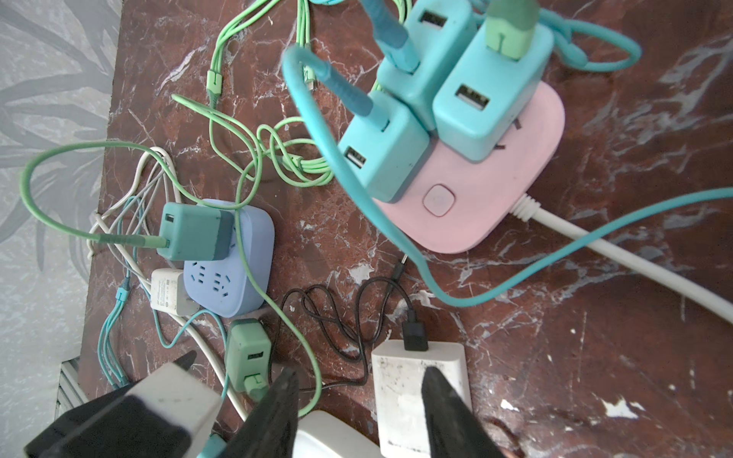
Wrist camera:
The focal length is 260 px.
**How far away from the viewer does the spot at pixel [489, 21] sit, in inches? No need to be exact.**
3

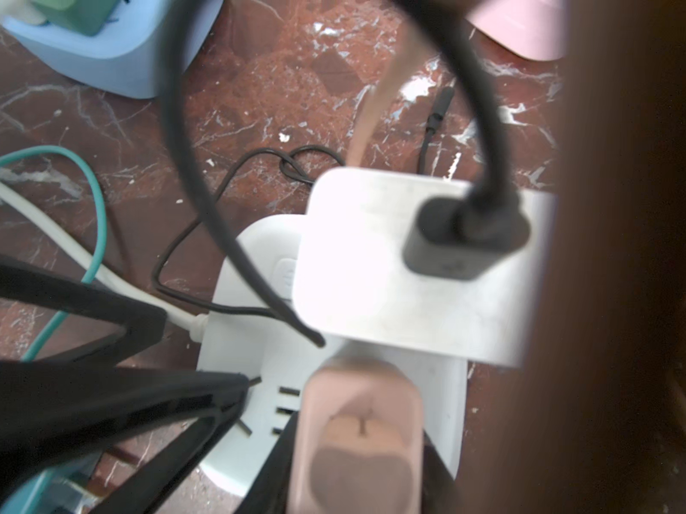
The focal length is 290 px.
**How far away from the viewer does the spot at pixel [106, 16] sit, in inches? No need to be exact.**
6

